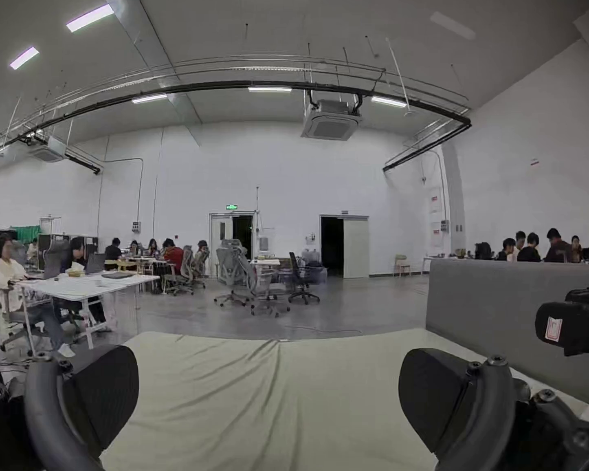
The image puts the spot at pixel <69, 203> at a depth of 6.18 m.
The image puts the spot at pixel <348, 296> at a depth of 5.00 m.
The image puts the spot at pixel <407, 191> at a depth of 7.74 m.
The image puts the spot at pixel <195, 107> at a depth of 6.08 m.
